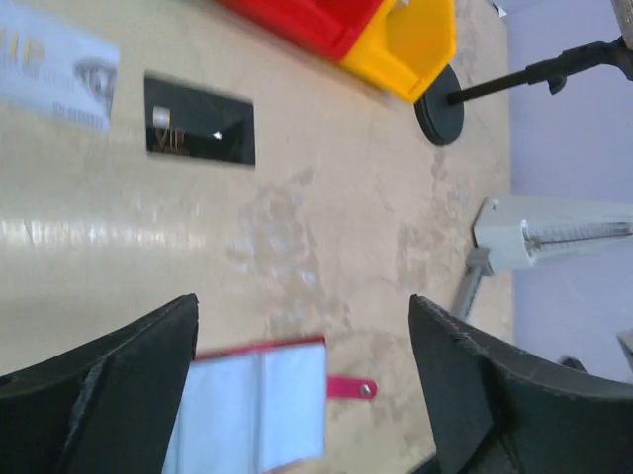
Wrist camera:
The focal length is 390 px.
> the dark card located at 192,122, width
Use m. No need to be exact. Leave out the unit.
0.05
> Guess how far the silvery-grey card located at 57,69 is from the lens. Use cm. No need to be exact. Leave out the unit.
21
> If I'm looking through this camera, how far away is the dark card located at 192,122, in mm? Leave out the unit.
265
